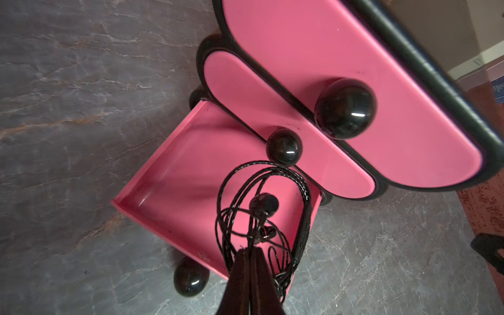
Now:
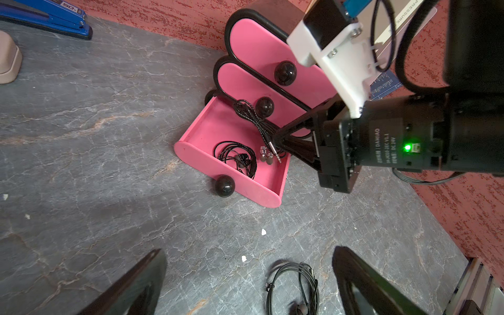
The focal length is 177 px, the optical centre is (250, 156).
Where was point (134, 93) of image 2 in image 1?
[74, 78]
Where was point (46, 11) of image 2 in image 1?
out of view
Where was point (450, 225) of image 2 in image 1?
out of view
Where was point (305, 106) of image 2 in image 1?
[366, 165]
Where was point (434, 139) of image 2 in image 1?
moved
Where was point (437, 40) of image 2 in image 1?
out of view
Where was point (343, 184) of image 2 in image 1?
moved
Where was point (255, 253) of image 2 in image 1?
out of view
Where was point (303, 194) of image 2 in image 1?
[320, 263]
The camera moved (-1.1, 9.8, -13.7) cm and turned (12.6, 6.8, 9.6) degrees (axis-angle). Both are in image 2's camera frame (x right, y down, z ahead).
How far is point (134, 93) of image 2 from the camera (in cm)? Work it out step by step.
In image 1: (74, 78)
Lens distortion: small
Without the rotation = (74, 78) rotated by (-12.6, -6.8, -9.6) degrees = (30, 147)
Disparity in x = 30 - 134 = -104 px
Pixels from centre = 30 - 250 = -220 px
Depth = (focal length * move right - pixels from centre * move ahead) / disparity = (177 * (-1.1) - (-220) * (-13.7)) / (-104) = (-194.7 - 3014) / (-104) = -3208.7 / (-104) = 30.9 cm
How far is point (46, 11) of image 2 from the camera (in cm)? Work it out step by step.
In image 1: out of view, so can't triangulate
Depth by eye ≈ 28.1 cm
